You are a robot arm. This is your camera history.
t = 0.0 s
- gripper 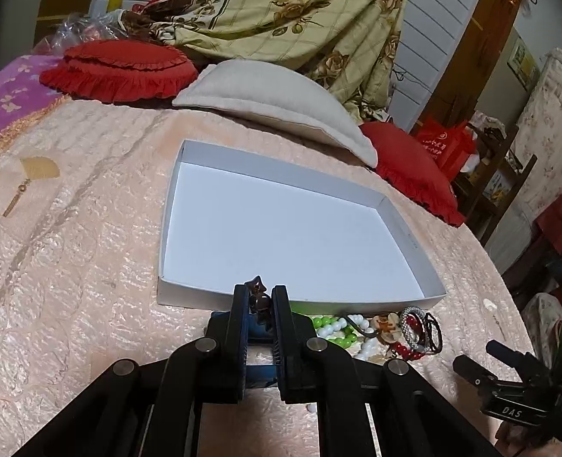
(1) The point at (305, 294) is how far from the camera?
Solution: about 24.2 cm
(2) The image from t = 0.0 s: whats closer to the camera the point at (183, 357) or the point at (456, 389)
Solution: the point at (183, 357)
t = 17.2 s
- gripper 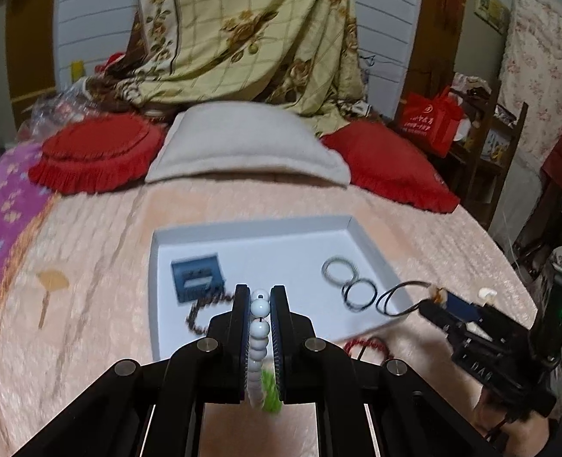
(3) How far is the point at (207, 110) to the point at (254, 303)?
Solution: about 58.4 cm
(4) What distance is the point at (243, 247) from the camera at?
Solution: about 40.0 cm
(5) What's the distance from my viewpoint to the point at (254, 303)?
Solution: about 11.2 cm
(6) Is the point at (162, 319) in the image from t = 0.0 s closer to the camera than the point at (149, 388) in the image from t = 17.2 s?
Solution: no
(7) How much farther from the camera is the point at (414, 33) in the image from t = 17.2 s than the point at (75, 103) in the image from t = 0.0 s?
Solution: 66.2 cm
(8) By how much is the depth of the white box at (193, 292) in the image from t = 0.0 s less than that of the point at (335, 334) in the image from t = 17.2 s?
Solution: 14.2 cm
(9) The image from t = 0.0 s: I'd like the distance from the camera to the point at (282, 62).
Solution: about 79.0 cm
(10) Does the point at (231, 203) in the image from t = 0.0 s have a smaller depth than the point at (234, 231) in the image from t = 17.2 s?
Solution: yes
